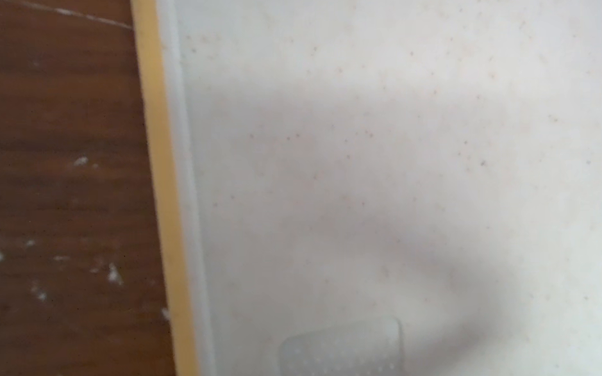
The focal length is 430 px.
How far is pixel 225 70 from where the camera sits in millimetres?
98

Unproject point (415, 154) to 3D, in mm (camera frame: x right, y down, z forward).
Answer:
(29, -8, 105)

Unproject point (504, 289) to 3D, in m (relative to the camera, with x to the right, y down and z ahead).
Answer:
(0.057, 0.027, 0.112)

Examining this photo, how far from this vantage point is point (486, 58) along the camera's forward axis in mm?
105

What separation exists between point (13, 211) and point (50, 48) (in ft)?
0.101

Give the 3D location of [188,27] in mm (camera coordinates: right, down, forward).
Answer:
(-22, -32, 97)

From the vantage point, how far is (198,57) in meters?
0.098

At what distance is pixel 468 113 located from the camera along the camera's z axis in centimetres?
10.6

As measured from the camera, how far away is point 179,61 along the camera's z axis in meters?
0.098

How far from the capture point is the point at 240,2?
0.098 metres

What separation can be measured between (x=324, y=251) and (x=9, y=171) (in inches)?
2.49

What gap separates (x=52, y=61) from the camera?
0.097m

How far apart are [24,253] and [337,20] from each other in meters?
0.078

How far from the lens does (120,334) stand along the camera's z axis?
4.04 inches

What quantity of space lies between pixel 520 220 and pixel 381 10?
65 mm

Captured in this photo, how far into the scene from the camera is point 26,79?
9.7 cm

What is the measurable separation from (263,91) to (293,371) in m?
0.061

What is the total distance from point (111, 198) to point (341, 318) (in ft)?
0.184
